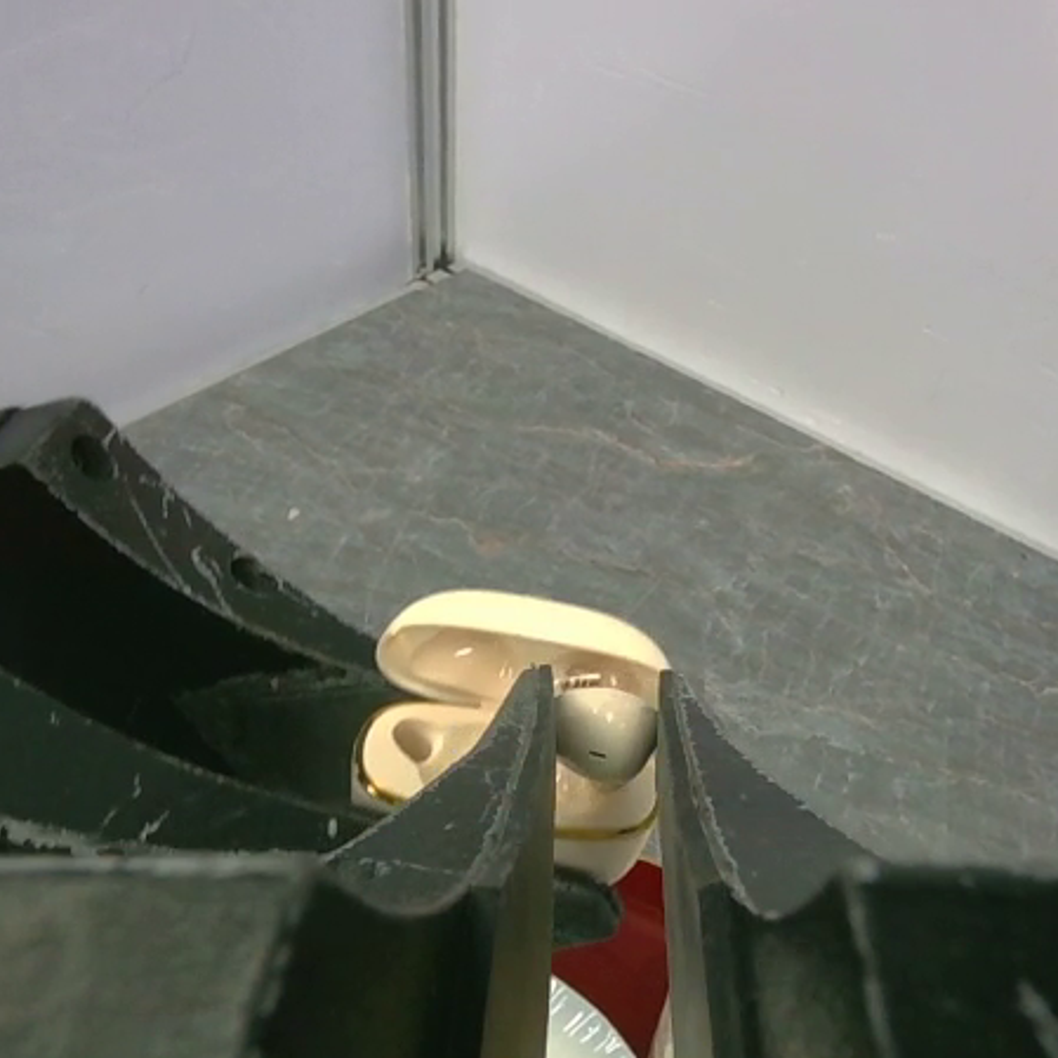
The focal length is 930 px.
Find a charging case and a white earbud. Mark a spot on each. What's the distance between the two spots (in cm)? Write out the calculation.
Charging case: pixel (455, 649), depth ≈ 15.8 cm
White earbud: pixel (609, 729), depth ≈ 14.3 cm
Difference in the image plane ≈ 2.9 cm
Depth difference = 15.8 − 14.3 = 1.5 cm
Total distance = √(difference in the image plane² + depth difference²) = √(2.9² + 1.5²) = 3.3 cm
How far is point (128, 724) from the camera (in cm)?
16.6
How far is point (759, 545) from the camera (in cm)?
62.6
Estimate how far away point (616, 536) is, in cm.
61.3
